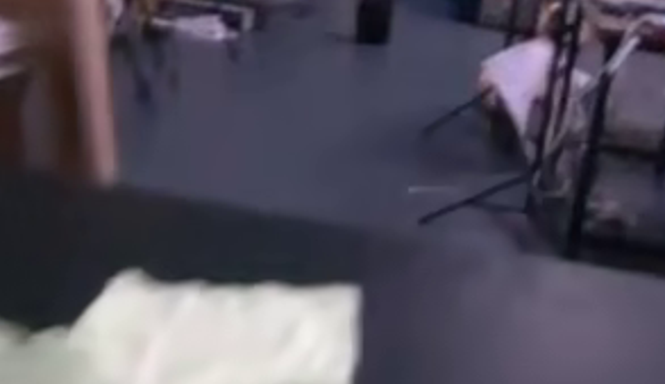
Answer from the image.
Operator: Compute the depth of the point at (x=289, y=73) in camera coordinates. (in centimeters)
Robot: ~435.0 cm
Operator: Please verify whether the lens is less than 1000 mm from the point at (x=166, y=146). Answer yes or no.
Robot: no
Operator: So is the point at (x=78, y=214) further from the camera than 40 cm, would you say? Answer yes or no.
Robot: yes
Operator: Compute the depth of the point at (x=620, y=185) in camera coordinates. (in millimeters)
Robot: ~3059 mm
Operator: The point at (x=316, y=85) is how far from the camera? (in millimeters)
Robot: ~4188 mm
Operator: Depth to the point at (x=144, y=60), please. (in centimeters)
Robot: ~431.6 cm
